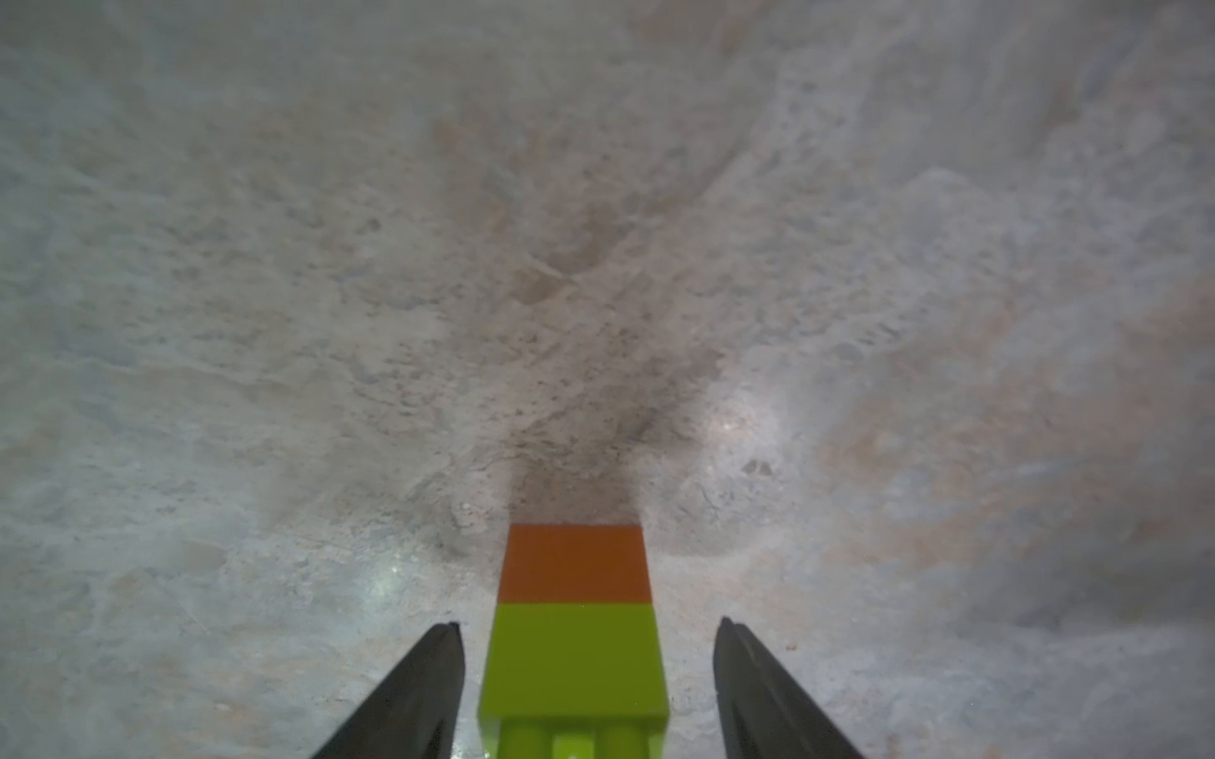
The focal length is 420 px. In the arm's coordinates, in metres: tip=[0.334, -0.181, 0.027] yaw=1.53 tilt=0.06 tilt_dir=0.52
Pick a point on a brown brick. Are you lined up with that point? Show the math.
Brown brick: at (576, 565)
Where the gripper would land: (588, 587)
Offset right in the image ~ -0.003 m
Offset up in the image ~ 0.019 m
Image right, in the arm's axes = (cos(yaw), sin(yaw)) = (cos(1.53), sin(1.53)) = (0.041, 0.999)
Image up, in the arm's axes = (-sin(yaw), cos(yaw)) = (-0.999, 0.041)
Move = offset right * image right + offset up * image up = -0.003 * (0.041, 0.999) + 0.019 * (-0.999, 0.041) = (-0.019, -0.002) m
New position = tip + move = (0.334, -0.181) + (-0.019, -0.002) = (0.315, -0.183) m
Length of the move = sqrt((-0.019)**2 + (-0.002)**2) = 0.019 m
Lined up (within 0.02 m)? 0.019 < 0.02, so yes
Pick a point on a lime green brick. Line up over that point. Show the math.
Lime green brick: at (573, 657)
Where the gripper would land: (588, 587)
Offset right in the image ~ -0.004 m
Offset up in the image ~ 0.016 m, after correcting for the viewing angle (in raw pixels, the point is below the landing spot)
Image right, in the arm's axes = (cos(yaw), sin(yaw)) = (cos(1.53), sin(1.53)) = (0.041, 0.999)
Image up, in the arm's axes = (-sin(yaw), cos(yaw)) = (-0.999, 0.041)
Move = offset right * image right + offset up * image up = -0.004 * (0.041, 0.999) + 0.016 * (-0.999, 0.041) = (-0.016, -0.003) m
New position = tip + move = (0.334, -0.181) + (-0.016, -0.003) = (0.318, -0.184) m
Length of the move = sqrt((-0.016)**2 + (-0.003)**2) = 0.016 m
Lined up before moving (within 0.02 m)? 0.016 < 0.02, so yes
